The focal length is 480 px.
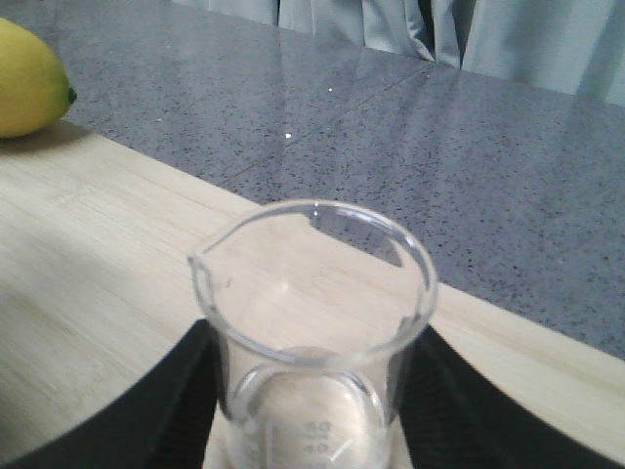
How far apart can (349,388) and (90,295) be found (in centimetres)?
11.7

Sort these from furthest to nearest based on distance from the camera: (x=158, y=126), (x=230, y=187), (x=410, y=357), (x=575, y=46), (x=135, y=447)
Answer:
(x=575, y=46) → (x=158, y=126) → (x=230, y=187) → (x=410, y=357) → (x=135, y=447)

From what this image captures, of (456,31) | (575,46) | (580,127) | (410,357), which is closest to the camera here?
(410,357)

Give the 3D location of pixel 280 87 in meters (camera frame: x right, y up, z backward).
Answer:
(-0.030, 0.118, -0.414)

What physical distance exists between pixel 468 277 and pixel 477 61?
12.61 inches

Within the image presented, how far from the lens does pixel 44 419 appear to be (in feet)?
0.439

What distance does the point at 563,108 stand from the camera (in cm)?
40.4

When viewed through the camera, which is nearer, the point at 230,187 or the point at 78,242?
the point at 78,242

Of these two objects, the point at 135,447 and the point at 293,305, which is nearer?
the point at 135,447

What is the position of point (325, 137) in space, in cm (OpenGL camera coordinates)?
(0.7, 6.1, -33.8)

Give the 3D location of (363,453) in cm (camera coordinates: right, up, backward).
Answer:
(1.1, -5.2, -11.0)

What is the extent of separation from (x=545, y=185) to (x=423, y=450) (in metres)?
0.241

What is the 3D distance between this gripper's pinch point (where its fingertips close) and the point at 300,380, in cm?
2.3

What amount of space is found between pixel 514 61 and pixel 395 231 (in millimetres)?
420

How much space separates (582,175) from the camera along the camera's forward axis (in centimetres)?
30.8

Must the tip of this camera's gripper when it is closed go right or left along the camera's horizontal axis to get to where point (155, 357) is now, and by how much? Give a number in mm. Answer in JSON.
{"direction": "left", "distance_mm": 51}

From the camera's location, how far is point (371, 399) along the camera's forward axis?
0.325ft

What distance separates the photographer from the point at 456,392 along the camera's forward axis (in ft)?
0.271

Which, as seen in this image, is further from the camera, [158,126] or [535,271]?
[158,126]

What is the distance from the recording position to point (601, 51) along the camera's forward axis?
42.6 centimetres

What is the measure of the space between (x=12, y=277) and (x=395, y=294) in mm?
149

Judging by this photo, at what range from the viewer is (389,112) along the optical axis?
15.02 inches

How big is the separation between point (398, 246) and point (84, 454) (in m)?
0.068

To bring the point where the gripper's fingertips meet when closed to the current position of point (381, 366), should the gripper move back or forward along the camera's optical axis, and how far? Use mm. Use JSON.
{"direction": "back", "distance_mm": 24}

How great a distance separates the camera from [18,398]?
0.139 metres

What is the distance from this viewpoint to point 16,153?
0.252m

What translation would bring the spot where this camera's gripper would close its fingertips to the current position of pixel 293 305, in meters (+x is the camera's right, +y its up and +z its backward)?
(-0.006, 0.011, -0.003)
